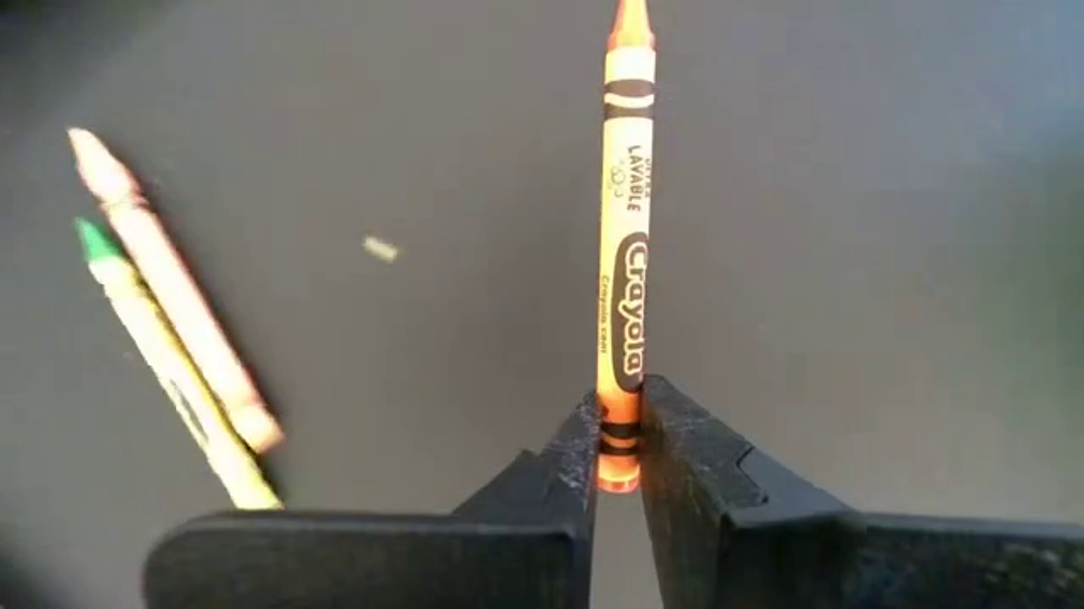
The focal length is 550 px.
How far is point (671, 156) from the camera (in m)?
0.149
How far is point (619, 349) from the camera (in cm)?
9.3
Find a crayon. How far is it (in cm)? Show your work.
Pixel: (110, 183)
Opposite edges: (78, 129), (271, 445)
Size in pixels = sqrt((271 - 78)^2 + (445 - 129)^2) = 370 px
Physical size ≈ 9.7 cm
Distance = focal length * physical size / size in pixels = 550 * 9.7 / 370 = 14.4 cm
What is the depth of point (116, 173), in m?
0.139
